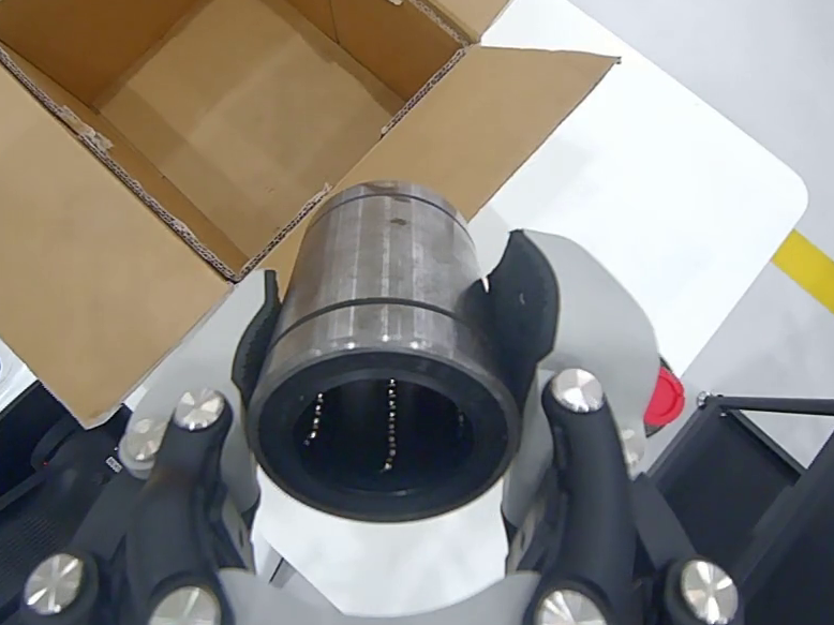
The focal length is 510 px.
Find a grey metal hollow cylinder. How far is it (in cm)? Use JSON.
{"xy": [380, 332], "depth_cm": 8.8}
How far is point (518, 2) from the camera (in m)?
0.534
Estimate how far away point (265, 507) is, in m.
0.466
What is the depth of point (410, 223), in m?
0.118
